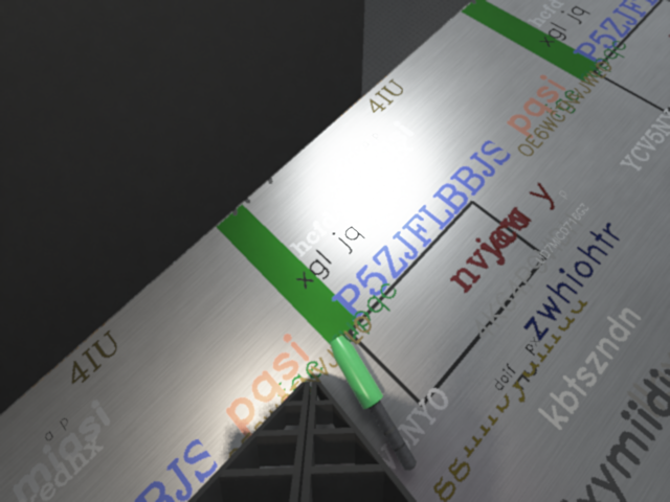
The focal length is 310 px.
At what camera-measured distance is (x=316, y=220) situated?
179 mm

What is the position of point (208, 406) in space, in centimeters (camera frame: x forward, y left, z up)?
(15.2, 6.2, -7.6)

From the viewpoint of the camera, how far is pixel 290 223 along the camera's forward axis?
17.9 centimetres

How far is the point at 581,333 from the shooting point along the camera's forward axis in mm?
153

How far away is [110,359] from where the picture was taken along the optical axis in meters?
0.162

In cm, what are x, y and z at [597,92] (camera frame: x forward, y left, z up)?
(19.5, -16.4, 9.9)

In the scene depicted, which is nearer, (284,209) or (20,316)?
(284,209)

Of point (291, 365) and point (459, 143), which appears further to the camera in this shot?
point (459, 143)

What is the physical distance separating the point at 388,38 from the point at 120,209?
117.7cm

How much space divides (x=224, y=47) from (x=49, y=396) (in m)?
0.320

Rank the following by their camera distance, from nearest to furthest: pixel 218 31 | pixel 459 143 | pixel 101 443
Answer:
pixel 101 443, pixel 459 143, pixel 218 31

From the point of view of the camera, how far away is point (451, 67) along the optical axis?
0.680ft

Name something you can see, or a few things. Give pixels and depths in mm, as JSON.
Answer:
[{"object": "plug", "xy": [370, 397], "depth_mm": 140}]

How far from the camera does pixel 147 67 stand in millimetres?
273

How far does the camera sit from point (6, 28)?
7.81 inches

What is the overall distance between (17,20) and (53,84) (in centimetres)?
4.2

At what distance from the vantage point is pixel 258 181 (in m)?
0.509

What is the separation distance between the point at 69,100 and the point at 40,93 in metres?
0.018
